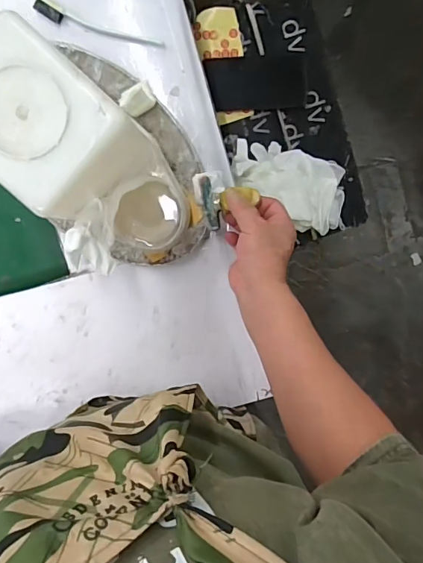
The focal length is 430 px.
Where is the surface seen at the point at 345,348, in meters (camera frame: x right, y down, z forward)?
(0.452, 0.226, 1.432)

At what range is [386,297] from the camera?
1.364 m

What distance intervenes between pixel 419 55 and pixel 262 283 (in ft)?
4.160

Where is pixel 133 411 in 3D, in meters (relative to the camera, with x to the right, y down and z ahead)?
(-0.062, 0.104, 0.342)

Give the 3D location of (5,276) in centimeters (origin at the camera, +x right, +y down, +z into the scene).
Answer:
(-31.4, -0.8, 65.9)

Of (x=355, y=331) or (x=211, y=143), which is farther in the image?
(x=355, y=331)

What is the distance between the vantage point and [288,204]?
2.159 feet

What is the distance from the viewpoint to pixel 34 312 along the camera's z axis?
0.609 metres

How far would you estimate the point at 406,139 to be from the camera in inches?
52.40

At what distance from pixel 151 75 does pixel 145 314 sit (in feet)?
1.052

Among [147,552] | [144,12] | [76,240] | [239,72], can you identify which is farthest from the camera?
[239,72]

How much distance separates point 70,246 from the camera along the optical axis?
457 mm

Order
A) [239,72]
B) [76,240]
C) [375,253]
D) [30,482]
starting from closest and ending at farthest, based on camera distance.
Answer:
[30,482] → [76,240] → [239,72] → [375,253]

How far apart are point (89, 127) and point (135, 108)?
0.154 metres

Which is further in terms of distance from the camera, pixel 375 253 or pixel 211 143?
pixel 375 253

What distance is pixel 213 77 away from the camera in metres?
0.690

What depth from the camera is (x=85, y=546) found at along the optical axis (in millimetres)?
216

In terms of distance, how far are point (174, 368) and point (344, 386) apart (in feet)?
0.871

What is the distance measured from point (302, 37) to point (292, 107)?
0.105 m

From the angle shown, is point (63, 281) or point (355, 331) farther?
point (355, 331)

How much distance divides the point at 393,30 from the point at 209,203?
1209 millimetres

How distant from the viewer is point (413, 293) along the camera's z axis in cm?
135.5

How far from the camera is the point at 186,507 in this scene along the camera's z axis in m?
0.231
